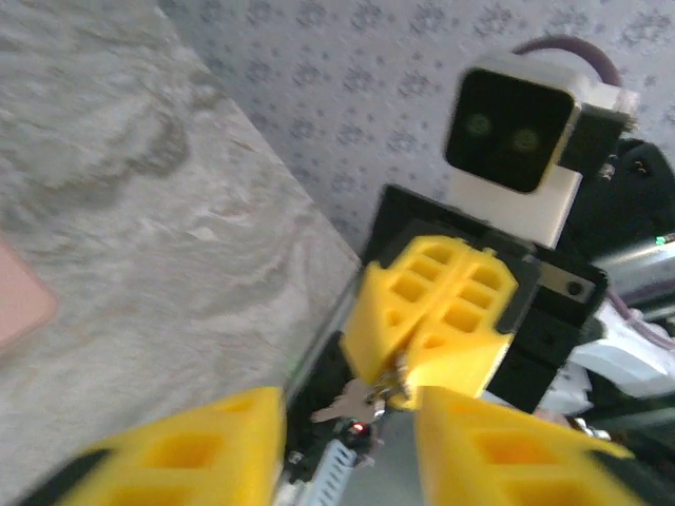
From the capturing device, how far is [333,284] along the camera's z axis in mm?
651

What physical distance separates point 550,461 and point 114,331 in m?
0.410

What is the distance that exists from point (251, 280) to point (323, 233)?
0.617 feet

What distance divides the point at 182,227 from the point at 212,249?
43 mm

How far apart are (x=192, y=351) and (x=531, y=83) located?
40.4 cm

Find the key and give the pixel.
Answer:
(360, 403)

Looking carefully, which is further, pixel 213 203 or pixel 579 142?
pixel 213 203

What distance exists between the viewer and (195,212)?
1.683ft

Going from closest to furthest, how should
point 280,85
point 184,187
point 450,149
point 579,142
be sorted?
point 579,142 < point 450,149 < point 184,187 < point 280,85

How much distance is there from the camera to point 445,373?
0.396 ft

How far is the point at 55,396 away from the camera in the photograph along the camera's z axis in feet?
1.093

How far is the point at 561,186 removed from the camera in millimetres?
160

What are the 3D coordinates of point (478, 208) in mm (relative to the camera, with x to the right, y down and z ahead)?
(61, -20, 185)

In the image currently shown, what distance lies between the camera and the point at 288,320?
0.551m

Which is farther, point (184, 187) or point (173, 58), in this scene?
point (173, 58)

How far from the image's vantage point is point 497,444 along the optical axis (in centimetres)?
7.1

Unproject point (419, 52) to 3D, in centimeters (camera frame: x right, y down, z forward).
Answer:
(10.9, -28.7, 58.6)

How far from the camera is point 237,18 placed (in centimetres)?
65.1
